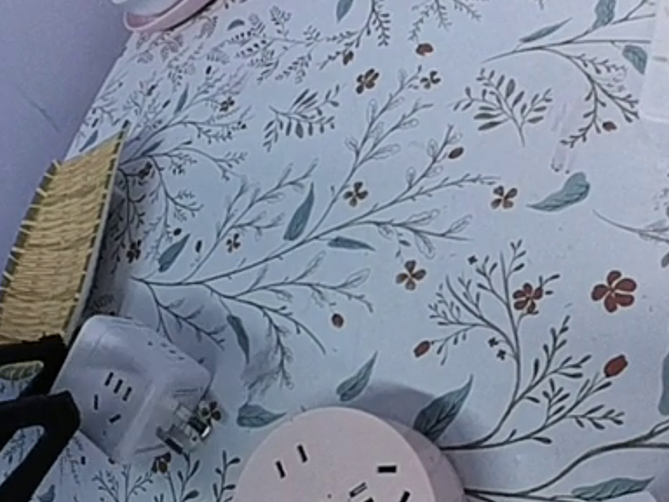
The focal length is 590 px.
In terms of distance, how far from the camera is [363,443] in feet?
0.695

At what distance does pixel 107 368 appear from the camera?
0.269 m

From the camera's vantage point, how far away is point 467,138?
0.280 m

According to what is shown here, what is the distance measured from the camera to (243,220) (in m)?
0.356

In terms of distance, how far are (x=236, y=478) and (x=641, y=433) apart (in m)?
0.192

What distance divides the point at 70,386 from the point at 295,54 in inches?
10.30

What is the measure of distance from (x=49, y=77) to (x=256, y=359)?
0.510m

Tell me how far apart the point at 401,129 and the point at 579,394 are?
16.8 cm

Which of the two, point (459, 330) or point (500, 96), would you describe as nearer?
point (459, 330)

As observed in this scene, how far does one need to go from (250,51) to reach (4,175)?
13.86 inches

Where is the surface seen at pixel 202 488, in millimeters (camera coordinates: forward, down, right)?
(288, 123, -70)

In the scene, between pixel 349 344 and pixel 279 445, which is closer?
pixel 279 445

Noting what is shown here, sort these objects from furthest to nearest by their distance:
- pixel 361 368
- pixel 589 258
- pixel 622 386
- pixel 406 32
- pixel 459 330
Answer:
1. pixel 406 32
2. pixel 361 368
3. pixel 459 330
4. pixel 589 258
5. pixel 622 386

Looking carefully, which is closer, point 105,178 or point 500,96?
point 500,96

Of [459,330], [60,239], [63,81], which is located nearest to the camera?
[459,330]

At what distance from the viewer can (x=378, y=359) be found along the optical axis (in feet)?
0.847

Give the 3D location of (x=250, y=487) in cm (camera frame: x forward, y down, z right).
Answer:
(23.4, 9.8, -3.6)

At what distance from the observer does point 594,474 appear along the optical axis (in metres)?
0.184

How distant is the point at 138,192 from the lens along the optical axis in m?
0.451

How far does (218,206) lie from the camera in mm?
377

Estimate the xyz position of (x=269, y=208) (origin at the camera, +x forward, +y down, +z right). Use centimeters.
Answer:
(34.6, -2.5, -3.8)

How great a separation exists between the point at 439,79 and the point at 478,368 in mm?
161

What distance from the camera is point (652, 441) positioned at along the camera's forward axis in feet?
0.580
